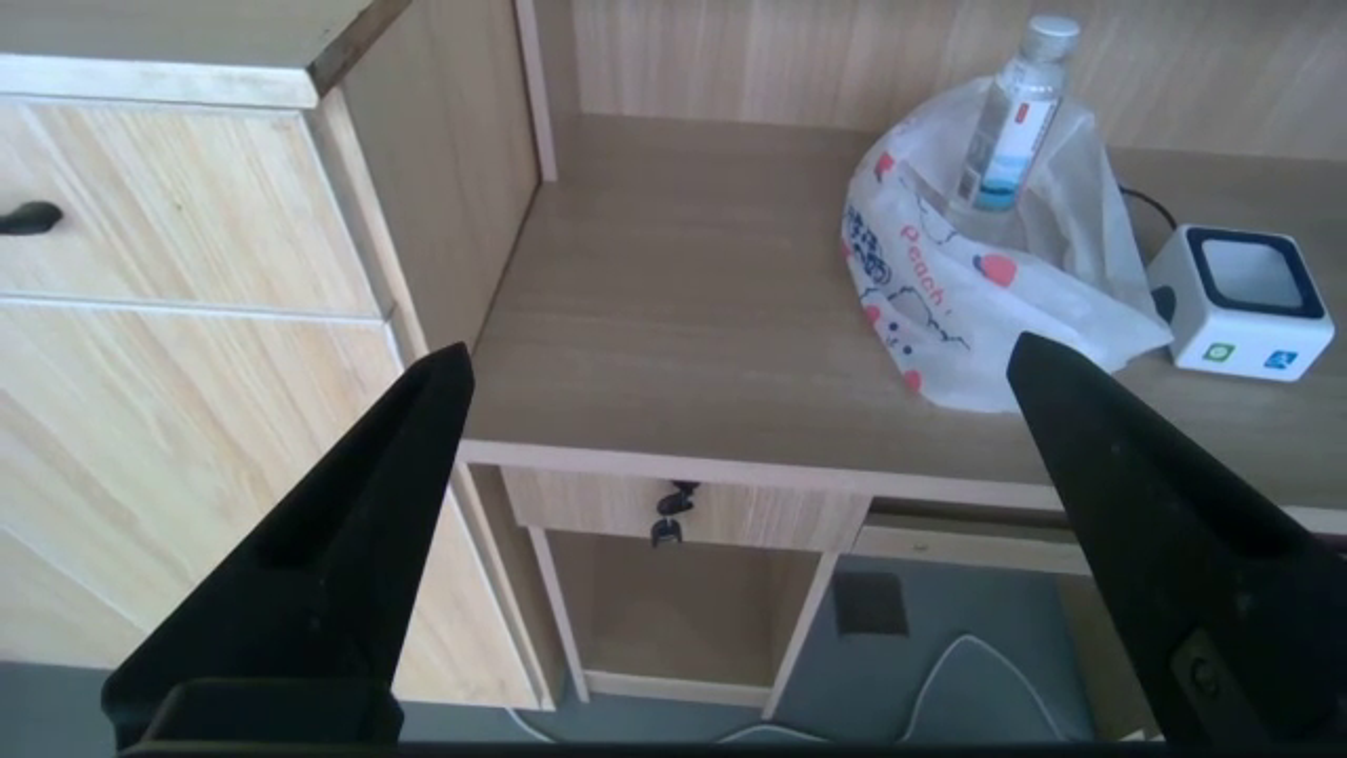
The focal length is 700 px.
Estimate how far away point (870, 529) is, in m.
0.548
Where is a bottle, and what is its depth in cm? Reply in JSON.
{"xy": [1026, 93], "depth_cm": 52.3}
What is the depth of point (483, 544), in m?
0.600
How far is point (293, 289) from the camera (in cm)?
38.6
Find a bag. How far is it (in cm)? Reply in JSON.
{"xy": [956, 293], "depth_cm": 47.8}
